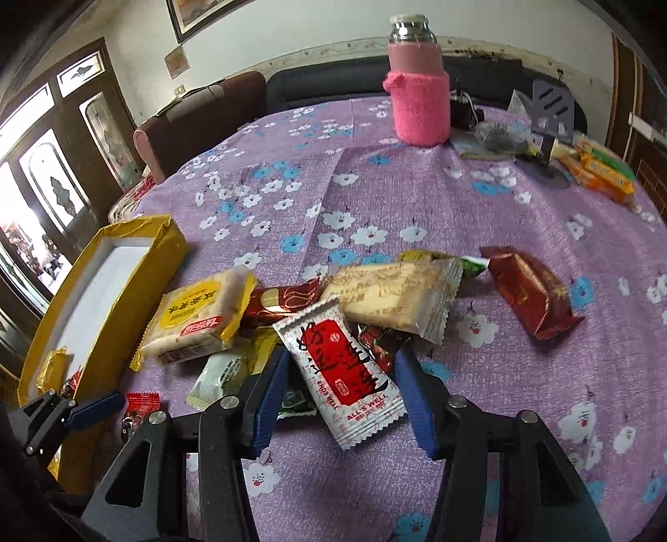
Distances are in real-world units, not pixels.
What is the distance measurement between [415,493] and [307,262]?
0.164m

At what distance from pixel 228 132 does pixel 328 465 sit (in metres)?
1.652

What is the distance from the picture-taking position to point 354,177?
0.248m

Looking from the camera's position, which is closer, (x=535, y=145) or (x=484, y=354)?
(x=484, y=354)

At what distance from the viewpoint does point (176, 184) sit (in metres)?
0.344

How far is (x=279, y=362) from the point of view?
0.327 ft

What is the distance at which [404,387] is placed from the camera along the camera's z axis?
0.098 metres

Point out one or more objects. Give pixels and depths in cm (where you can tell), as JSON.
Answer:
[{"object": "grey stand", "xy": [546, 138]}, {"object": "dark red packet", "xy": [530, 292], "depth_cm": 11.3}, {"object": "yellow-labelled cracker pack", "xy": [196, 321], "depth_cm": 13.5}, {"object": "yellow box", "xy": [125, 267], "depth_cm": 24.7}, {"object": "pink-sleeved flask", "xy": [419, 88], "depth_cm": 22.1}, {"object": "beige biscuit pack", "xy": [396, 296], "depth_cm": 11.7}]

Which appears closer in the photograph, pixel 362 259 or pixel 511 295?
pixel 511 295

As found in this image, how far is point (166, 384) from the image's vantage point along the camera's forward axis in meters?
0.145

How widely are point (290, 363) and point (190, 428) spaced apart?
0.197 ft

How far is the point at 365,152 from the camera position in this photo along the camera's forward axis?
0.285 meters

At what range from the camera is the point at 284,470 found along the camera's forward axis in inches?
4.13

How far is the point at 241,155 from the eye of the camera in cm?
37.9

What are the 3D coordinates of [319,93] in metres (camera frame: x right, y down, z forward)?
(-0.110, -1.063, 1.124)

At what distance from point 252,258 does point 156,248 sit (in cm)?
9.6

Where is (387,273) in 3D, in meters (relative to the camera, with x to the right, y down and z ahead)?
(0.025, -0.007, 0.132)
